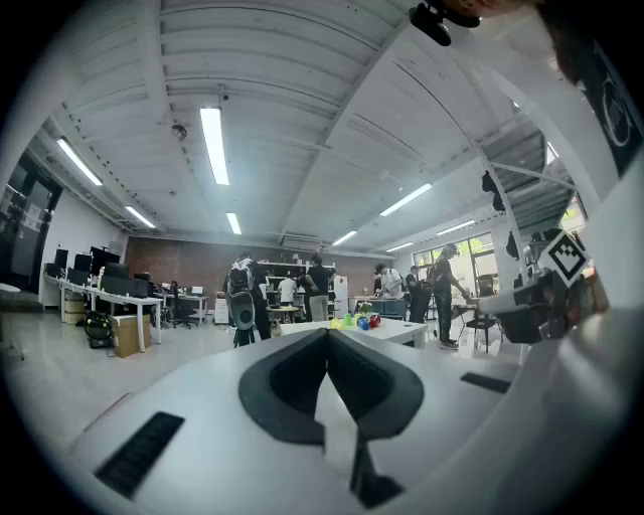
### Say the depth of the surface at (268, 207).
328.4 cm

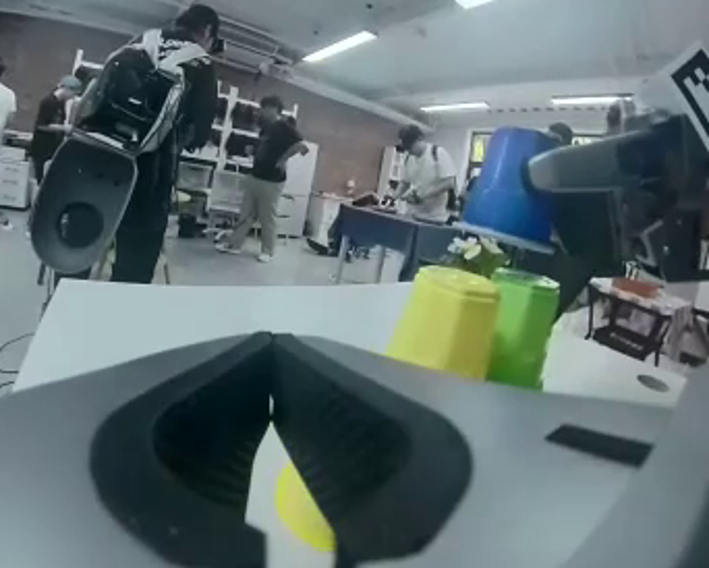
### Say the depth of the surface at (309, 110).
428.2 cm

